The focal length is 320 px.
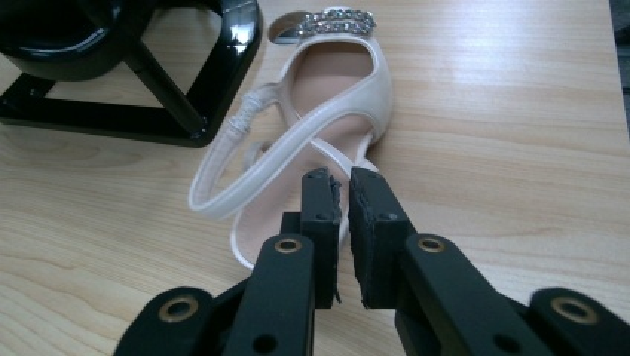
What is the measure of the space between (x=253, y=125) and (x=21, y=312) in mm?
208

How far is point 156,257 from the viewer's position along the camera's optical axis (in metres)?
0.220

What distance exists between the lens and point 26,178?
0.289 m

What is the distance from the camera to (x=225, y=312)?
62 mm

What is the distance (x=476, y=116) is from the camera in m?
0.219

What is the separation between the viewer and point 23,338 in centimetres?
21.2

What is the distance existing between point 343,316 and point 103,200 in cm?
20.9

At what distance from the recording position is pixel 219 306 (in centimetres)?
6.1

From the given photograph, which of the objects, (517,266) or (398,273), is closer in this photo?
(398,273)

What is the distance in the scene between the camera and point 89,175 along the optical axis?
0.272 metres

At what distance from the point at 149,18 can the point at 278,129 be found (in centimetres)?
11.0

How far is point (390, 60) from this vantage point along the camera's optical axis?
262 mm

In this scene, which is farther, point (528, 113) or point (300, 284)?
point (528, 113)

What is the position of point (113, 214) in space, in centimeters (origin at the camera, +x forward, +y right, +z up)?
(24.7, -15.4, -2.8)

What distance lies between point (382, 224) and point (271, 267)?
2.8 cm

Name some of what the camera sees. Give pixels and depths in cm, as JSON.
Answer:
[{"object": "slingback strap", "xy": [257, 177], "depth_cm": 15.1}, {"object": "white sandal", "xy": [326, 111], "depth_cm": 16.8}]

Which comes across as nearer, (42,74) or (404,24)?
(42,74)

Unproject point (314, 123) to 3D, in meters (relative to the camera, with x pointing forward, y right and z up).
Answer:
(0.164, 0.000, 0.027)
